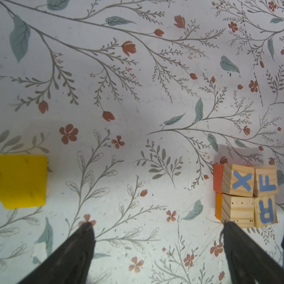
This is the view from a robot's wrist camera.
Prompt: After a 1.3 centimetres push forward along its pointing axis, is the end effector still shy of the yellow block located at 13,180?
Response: yes

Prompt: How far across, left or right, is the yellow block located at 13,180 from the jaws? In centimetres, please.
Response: left by 10.6 centimetres

